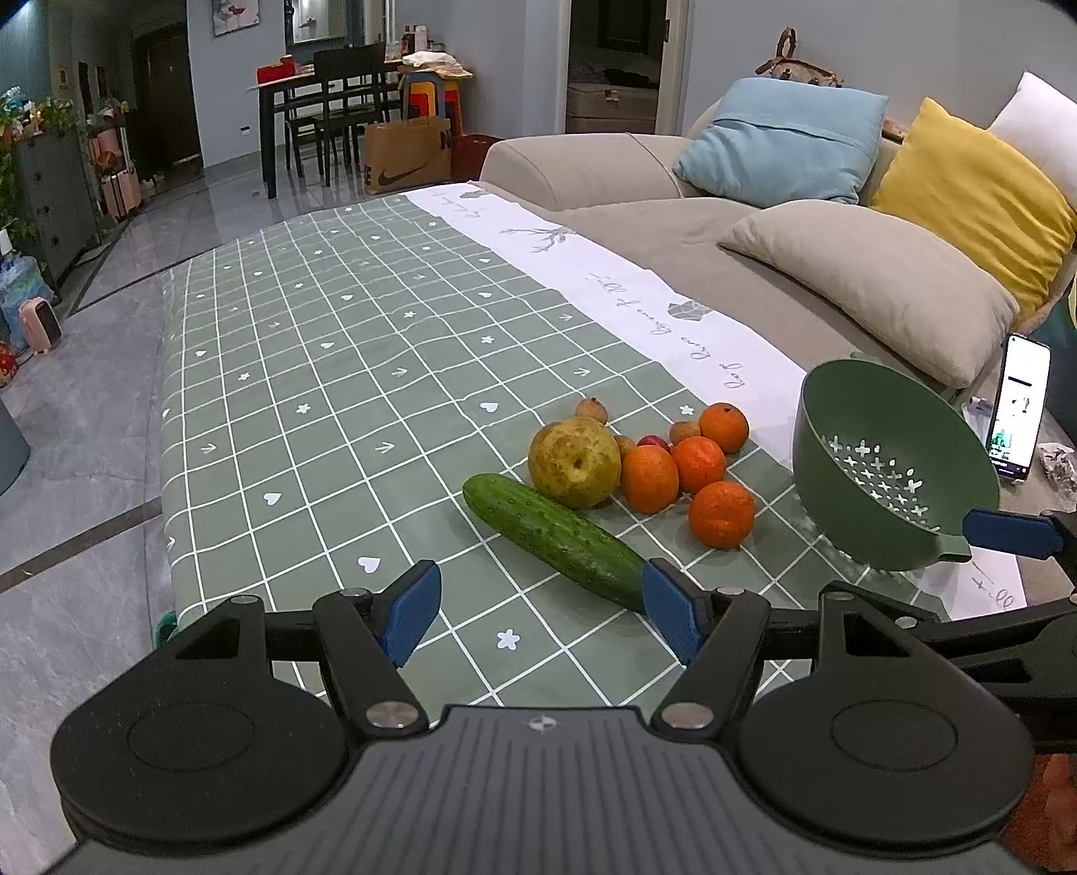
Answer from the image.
**Question:** If this photo were flipped top-to-bottom, on which side of centre would the green colander bowl at (882, 472) be: right or left?
**Answer:** right

**Question:** Which side should I shove the green colander bowl at (882, 472) from, left or right, so it slides out of the frame across the closer side edge?
**Answer:** left

